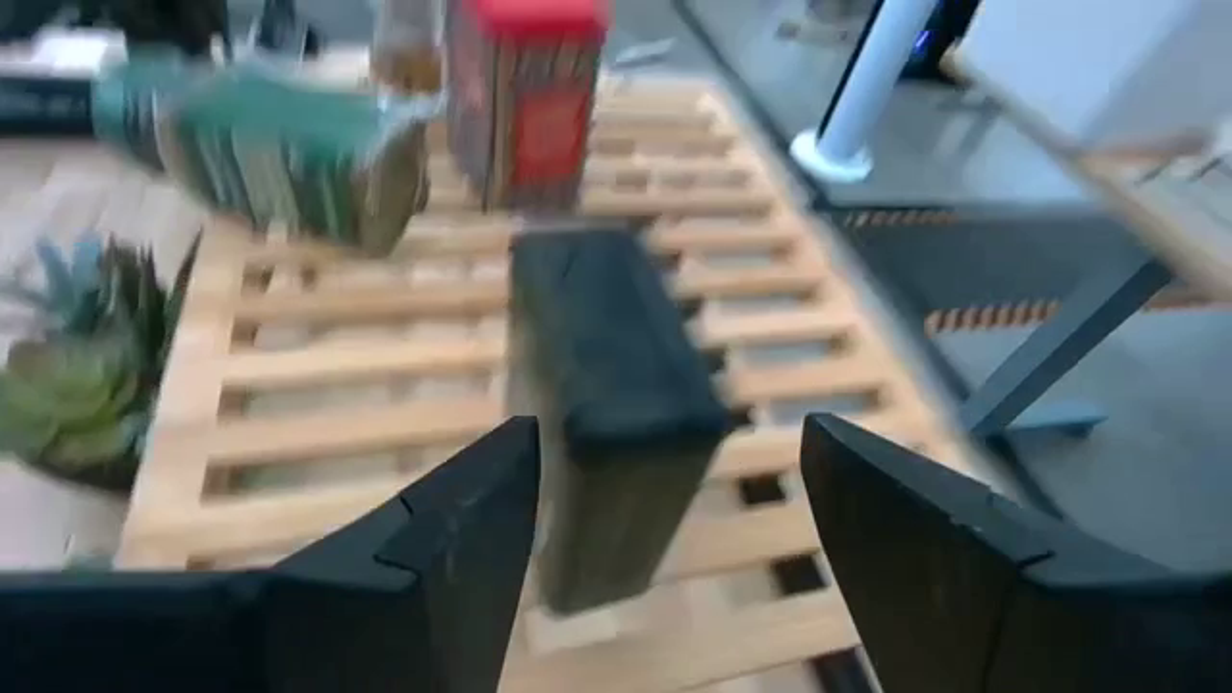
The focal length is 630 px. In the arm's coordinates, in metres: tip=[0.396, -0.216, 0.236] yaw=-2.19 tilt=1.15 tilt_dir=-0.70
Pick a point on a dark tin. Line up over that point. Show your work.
Dark tin: at (615, 403)
Where the gripper would land: (663, 475)
Offset right in the image ≈ -0.011 m
Offset up in the image ≈ 0.008 m
Image right, in the arm's axes = (cos(yaw), sin(yaw)) = (cos(-2.19), sin(-2.19)) = (-0.580, -0.814)
Image up, in the arm's axes = (-sin(yaw), cos(yaw)) = (0.814, -0.580)
Move = offset right × image right + offset up × image up = -0.011 × (-0.580, -0.814) + 0.008 × (0.814, -0.580) = (0.013, 0.004) m
Goal = tip + move = (0.396, -0.216) + (0.013, 0.004) = (0.409, -0.212) m
Length of the move = √(0.013² + 0.004²) = 0.014 m
Lined up already (within 0.02 m)? 0.014 < 0.02, so yes
